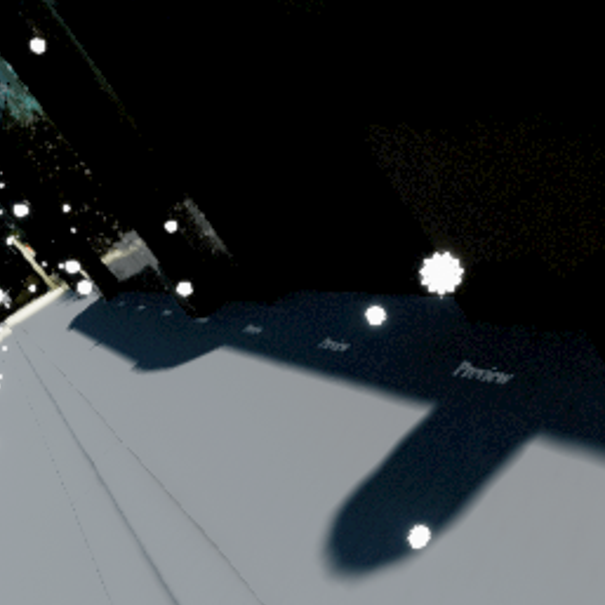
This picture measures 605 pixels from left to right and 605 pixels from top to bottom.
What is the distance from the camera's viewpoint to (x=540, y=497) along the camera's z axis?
12.0 ft

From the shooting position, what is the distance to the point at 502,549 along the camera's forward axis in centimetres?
355

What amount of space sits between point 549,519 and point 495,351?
6.20 feet

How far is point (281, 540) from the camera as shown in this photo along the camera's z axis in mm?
4967

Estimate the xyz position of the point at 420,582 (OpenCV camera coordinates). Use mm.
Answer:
(606, 1347, 3760)

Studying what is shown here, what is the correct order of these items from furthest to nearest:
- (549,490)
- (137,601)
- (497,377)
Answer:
(137,601)
(497,377)
(549,490)

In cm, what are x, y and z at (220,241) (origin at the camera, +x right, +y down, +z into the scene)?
(-99, -84, 1059)

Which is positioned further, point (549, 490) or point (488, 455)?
point (488, 455)

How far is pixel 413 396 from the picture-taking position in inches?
217

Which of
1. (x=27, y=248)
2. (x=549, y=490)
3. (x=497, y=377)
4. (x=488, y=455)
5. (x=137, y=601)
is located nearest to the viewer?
(x=549, y=490)

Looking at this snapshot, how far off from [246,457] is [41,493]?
189 inches

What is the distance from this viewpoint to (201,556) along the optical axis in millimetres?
5407

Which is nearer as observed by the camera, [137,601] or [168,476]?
[137,601]

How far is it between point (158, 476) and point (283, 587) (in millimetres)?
3076

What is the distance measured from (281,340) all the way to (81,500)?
2.60 meters

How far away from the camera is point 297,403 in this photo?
22.2 ft

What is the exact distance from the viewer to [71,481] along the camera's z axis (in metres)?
9.71

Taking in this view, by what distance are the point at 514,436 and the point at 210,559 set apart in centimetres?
222

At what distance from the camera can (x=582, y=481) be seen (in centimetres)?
354

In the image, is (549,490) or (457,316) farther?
(457,316)

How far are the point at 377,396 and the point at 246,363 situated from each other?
313 centimetres

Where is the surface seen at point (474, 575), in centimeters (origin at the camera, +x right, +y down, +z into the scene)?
(82, 126, 354)

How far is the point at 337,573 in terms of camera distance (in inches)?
169
